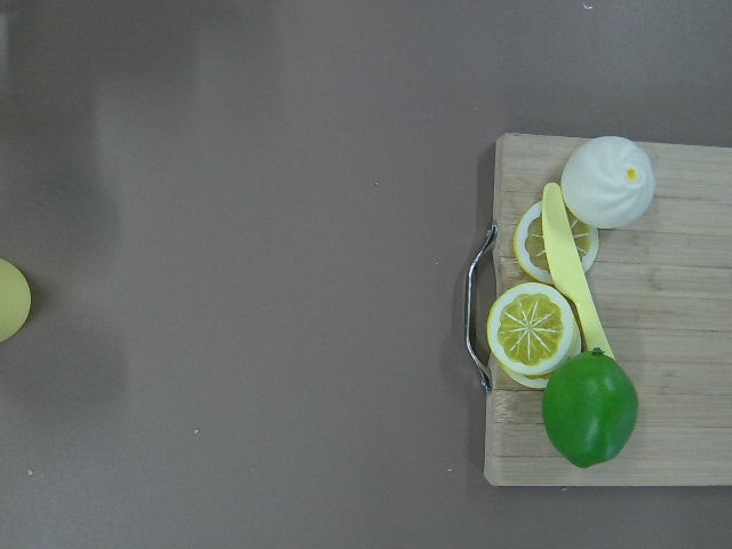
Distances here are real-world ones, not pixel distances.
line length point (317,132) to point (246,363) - 164 mm
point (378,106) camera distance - 369 mm
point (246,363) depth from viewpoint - 358 mm
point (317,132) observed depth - 365 mm
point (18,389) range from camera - 345 mm
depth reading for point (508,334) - 341 mm
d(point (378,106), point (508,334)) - 178 mm
